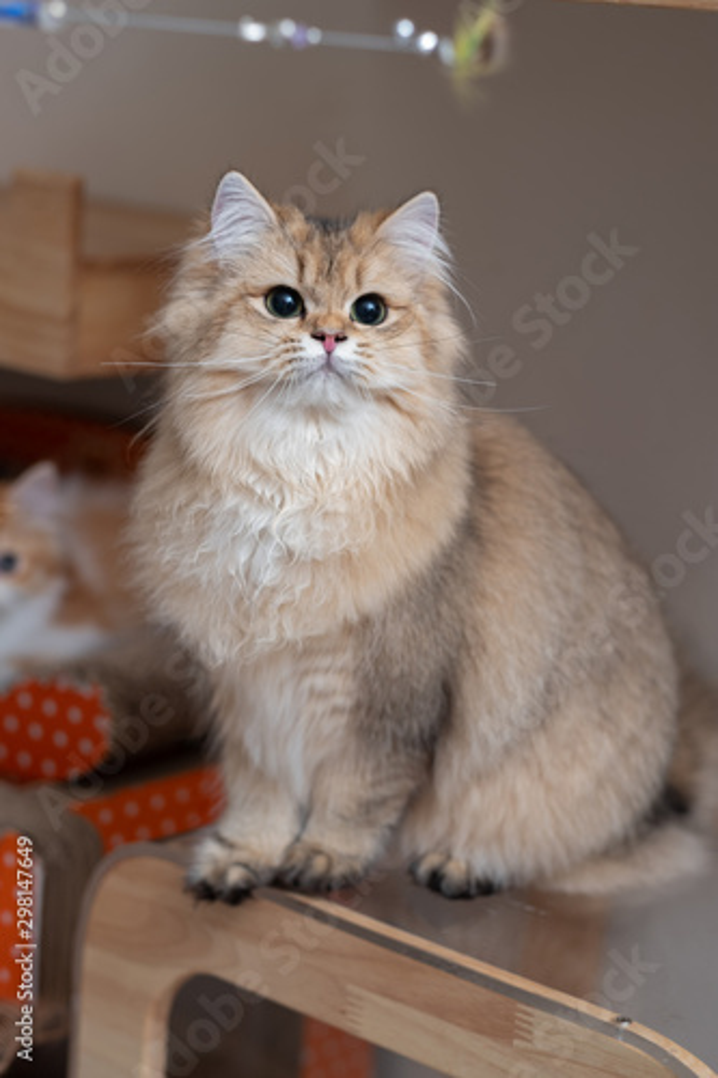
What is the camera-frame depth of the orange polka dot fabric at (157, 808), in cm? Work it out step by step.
Edges: (79, 814), (219, 774)
True span parallel to the image plane ≈ 8.9 cm
Apparent span = √((219 − 79)² + (814 − 774)²) = 146 px
Focal length ≈ 2490 px
Depth = focal length × true span ÷ apparent span = 2490 × 8.9 ÷ 146 = 151.8 cm
